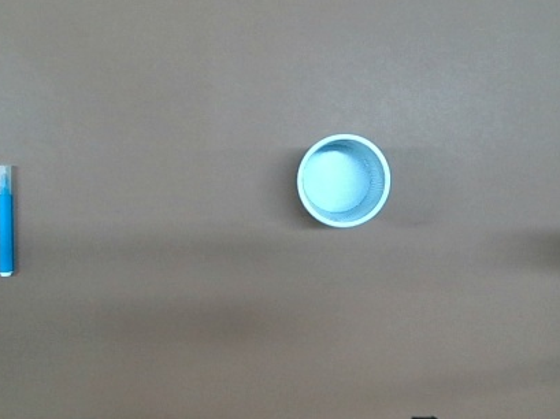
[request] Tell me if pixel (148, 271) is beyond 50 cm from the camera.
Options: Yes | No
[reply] Yes
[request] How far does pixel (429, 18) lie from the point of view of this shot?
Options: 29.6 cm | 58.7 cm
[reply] 58.7 cm
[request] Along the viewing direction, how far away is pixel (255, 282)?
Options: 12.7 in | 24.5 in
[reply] 24.5 in
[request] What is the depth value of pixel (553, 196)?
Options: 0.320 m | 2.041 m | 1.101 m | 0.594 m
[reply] 0.594 m
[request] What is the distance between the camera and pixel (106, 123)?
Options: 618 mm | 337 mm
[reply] 618 mm
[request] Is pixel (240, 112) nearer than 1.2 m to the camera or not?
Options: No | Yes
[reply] Yes
